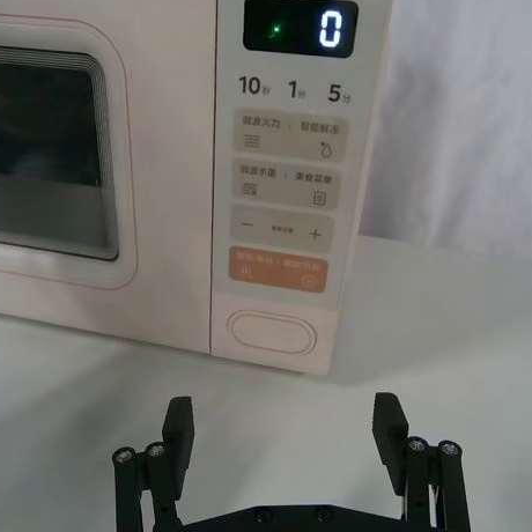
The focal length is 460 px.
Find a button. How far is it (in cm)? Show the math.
Position in the image: (273, 332)
Opposite edges: (227, 324), (314, 339)
Span in pixels = √((314 - 227)² + (339 - 324)²) = 88 px
Actual span ≈ 5.6 cm
Distance = focal length × actual span / span in pixels = 460 × 5.6 / 88 = 29.3 cm
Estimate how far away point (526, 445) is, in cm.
27.9
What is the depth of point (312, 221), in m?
0.252
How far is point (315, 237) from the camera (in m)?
0.256
